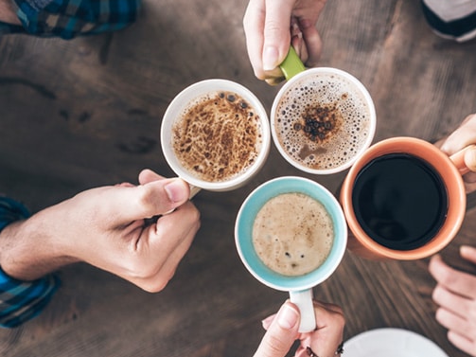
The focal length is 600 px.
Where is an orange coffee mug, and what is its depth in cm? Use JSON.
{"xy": [403, 200], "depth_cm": 44.6}
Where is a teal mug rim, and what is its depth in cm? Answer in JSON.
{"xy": [250, 218], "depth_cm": 43.7}
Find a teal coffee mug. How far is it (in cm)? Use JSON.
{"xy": [291, 239], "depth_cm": 44.5}
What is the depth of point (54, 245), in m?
0.483
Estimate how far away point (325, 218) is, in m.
0.445
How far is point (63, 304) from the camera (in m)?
0.554
